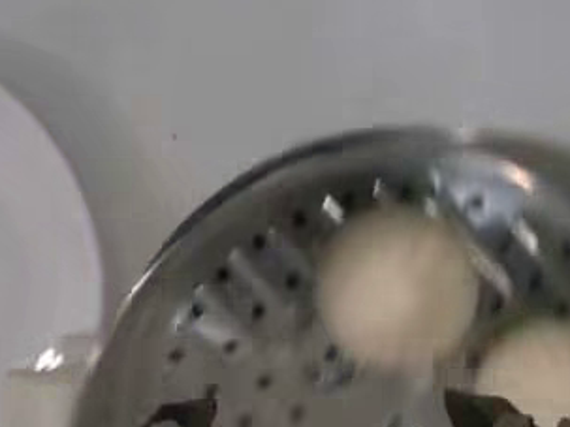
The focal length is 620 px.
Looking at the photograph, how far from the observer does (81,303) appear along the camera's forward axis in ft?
1.411

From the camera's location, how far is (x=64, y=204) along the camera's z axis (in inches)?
16.49

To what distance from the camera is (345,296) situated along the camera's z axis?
0.264 meters

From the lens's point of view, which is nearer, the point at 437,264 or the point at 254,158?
the point at 437,264

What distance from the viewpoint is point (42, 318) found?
44.1cm

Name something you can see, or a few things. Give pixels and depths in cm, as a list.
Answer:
- tray (256, 324): 30.2 cm

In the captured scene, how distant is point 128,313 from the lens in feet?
0.754

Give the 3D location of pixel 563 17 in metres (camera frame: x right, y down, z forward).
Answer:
(0.192, -0.134, 0.431)

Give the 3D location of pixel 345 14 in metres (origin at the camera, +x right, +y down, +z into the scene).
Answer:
(0.041, -0.133, 0.429)

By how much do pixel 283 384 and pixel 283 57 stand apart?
228mm

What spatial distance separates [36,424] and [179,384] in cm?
7.1

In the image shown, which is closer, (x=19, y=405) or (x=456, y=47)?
(x=19, y=405)

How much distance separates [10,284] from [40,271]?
0.025 metres

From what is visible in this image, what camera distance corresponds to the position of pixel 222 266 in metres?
0.298

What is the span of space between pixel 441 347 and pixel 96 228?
0.892ft

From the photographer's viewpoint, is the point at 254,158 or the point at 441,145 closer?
the point at 441,145

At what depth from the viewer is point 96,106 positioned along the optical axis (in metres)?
0.433

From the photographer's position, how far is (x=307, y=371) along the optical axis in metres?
0.305
